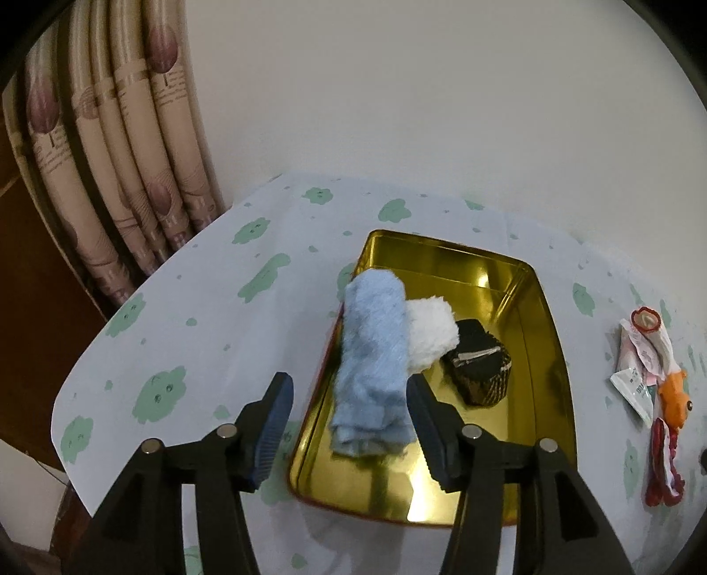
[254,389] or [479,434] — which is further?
[254,389]

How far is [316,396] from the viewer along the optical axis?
5.66 inches

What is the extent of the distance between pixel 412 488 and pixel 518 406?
11.4cm

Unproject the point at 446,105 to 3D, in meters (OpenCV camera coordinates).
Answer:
(0.143, -0.291, 0.304)

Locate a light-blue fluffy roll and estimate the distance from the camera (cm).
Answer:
(374, 363), 14.9 cm

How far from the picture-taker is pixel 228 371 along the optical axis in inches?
7.90

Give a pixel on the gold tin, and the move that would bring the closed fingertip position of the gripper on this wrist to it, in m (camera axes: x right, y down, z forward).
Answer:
(544,310), offset (0.173, -0.029, 0.065)

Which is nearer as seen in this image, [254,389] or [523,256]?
[254,389]

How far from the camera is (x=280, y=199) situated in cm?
39.9

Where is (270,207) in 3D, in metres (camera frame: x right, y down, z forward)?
(-0.120, -0.147, 0.384)

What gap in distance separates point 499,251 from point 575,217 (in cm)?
19.7

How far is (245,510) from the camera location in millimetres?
129

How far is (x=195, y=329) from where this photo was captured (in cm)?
22.9

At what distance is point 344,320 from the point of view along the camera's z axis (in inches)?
7.10

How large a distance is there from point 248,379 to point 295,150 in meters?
0.440

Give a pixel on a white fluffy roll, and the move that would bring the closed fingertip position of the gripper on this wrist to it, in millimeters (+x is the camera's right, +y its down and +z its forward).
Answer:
(431, 336), offset (55, -13, 45)

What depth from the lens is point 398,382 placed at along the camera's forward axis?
5.56 inches

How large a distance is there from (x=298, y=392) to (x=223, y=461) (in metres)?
0.134

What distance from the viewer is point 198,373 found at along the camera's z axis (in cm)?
19.7

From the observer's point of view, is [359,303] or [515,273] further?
[515,273]
